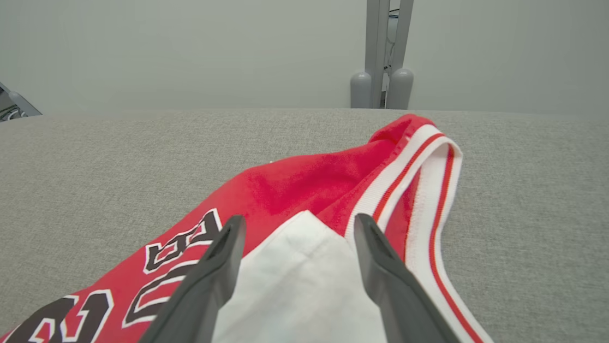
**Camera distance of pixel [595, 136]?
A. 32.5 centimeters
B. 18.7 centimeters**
B

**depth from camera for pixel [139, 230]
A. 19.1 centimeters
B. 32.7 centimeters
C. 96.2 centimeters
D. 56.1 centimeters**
A

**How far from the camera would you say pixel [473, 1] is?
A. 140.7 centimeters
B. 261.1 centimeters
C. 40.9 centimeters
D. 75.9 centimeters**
C

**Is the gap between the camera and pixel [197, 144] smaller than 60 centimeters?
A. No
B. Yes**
B

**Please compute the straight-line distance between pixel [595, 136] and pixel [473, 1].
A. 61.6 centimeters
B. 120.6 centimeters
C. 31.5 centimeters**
C

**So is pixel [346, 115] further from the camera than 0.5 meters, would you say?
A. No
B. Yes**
A

